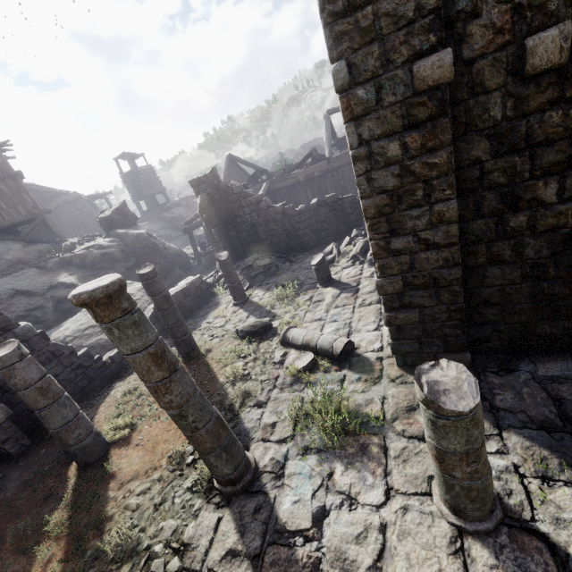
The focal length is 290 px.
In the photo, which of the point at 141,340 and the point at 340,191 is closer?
the point at 141,340

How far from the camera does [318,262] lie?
1034cm

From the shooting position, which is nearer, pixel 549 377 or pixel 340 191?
pixel 549 377

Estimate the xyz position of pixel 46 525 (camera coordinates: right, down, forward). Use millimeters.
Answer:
(-4120, 4120, 4910)

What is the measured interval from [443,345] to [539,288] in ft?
5.71

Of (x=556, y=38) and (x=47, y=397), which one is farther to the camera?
(x=47, y=397)

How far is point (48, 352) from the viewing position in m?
7.86

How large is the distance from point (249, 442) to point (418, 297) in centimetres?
419

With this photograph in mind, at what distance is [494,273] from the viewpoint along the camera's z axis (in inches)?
187

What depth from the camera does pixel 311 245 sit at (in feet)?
52.1

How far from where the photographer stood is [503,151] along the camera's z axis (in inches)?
154

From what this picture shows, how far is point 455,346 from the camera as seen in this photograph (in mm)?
5293

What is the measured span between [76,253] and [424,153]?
790 inches

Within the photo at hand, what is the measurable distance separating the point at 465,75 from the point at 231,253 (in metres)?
14.0

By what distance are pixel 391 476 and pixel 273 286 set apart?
924cm

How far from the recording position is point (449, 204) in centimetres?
413

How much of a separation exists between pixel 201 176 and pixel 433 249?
14.0 meters

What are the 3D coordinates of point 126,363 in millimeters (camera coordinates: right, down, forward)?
(-5521, 2676, 9898)

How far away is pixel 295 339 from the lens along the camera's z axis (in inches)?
305

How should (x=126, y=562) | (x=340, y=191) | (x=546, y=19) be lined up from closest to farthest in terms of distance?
(x=546, y=19), (x=126, y=562), (x=340, y=191)

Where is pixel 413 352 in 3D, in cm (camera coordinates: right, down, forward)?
(252, 132, 565)

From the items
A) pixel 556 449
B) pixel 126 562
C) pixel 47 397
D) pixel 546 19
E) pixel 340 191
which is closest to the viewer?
pixel 546 19

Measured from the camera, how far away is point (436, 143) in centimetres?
381
